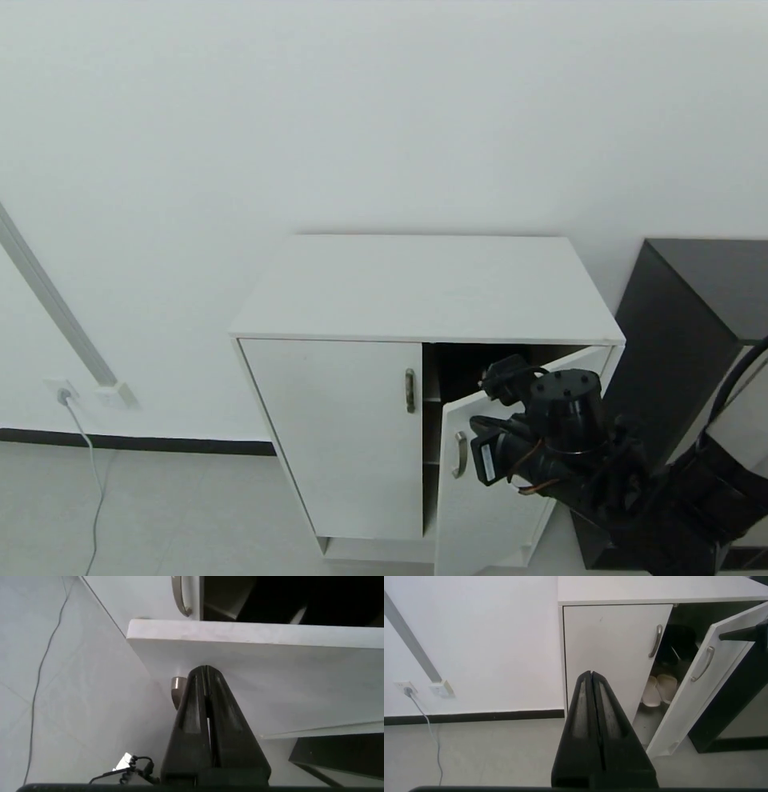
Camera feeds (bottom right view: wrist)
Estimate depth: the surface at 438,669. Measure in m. 0.88m.
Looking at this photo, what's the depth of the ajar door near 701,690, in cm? 61cm.
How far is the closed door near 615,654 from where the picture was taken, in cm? 53cm.
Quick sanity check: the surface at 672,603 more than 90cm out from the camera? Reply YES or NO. NO.
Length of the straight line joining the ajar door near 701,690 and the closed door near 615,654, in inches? 13in.
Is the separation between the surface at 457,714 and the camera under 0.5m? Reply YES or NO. NO.
